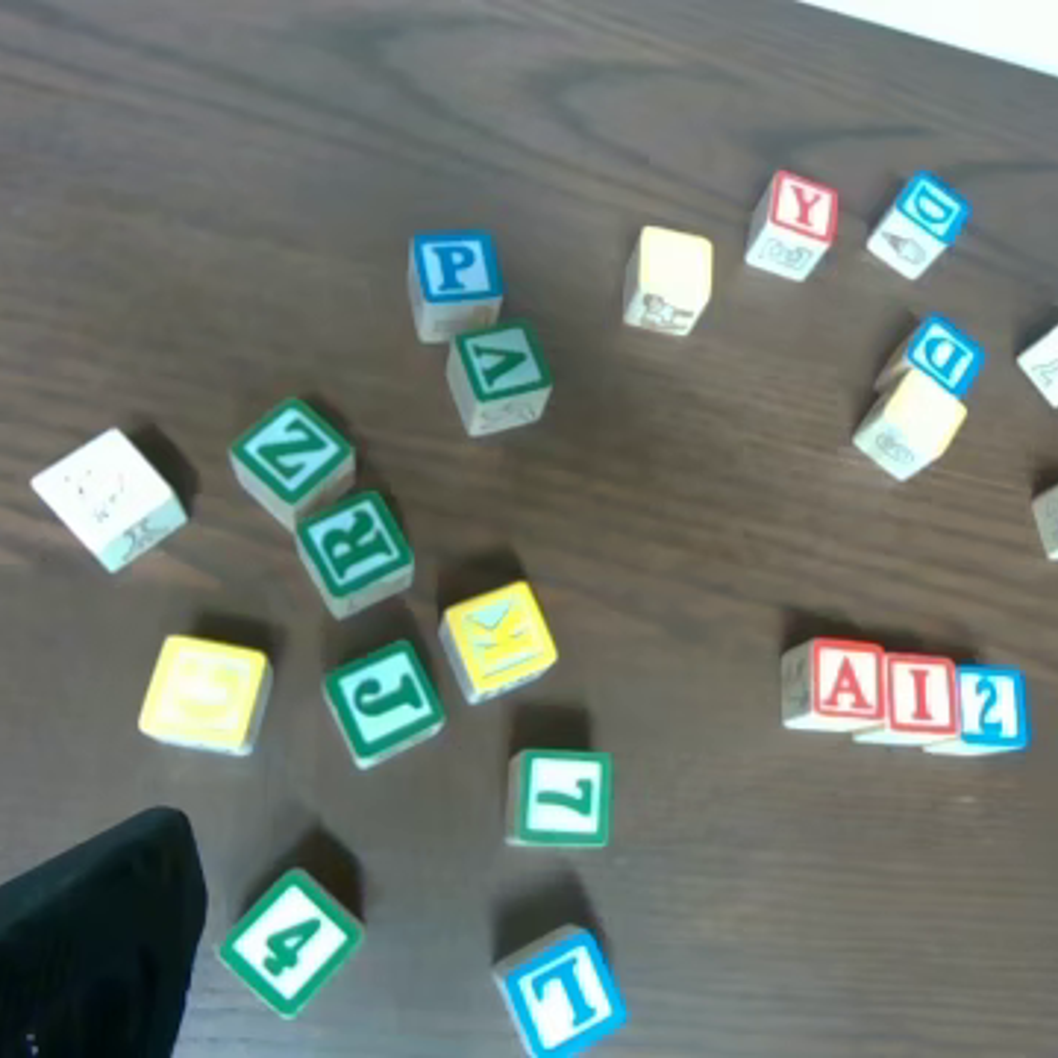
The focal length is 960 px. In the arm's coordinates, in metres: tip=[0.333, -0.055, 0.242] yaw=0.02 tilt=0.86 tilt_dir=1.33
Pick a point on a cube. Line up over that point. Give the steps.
Cube: pixel (292, 941)
Spot straight below the gripper: (434, 881)
Gap right in the image ~ -0.041 m
Gap up in the image ~ -0.017 m
Image right, in the arm's axes = (cos(yaw), sin(yaw)) = (cos(0.02), sin(0.02)) = (1.000, 0.020)
Image up, in the arm's axes = (-sin(yaw), cos(yaw)) = (-0.020, 1.000)
Move = gap right * image right + gap up * image up = -0.041 * (1.000, 0.020) + (-0.017) * (-0.020, 1.000) = (-0.041, -0.018) m
Goal = tip + move = (0.333, -0.055) + (-0.041, -0.018) = (0.292, -0.073) m
Length of the move = sqrt((-0.041)**2 + (-0.018)**2) = 0.045 m
Lined up to begin with (within 0.02 m)? 0.045 >= 0.02, so no
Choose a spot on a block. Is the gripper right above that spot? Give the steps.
Block: pixel (104, 489)
Spot straight below the gripper: (434, 881)
Gap right in the image ~ -0.116 m
Gap up in the image ~ 0.114 m
Image right, in the arm's axes = (cos(yaw), sin(yaw)) = (cos(0.02), sin(0.02)) = (1.000, 0.020)
Image up, in the arm's axes = (-sin(yaw), cos(yaw)) = (-0.020, 1.000)
Move = gap right * image right + gap up * image up = -0.116 * (1.000, 0.020) + 0.114 * (-0.020, 1.000) = (-0.118, 0.112) m
Goal = tip + move = (0.333, -0.055) + (-0.118, 0.112) = (0.215, 0.057) m
Length of the move = sqrt((-0.118)**2 + 0.112**2) = 0.163 m
Lined up (within 0.02 m)? 0.163 >= 0.02, so no
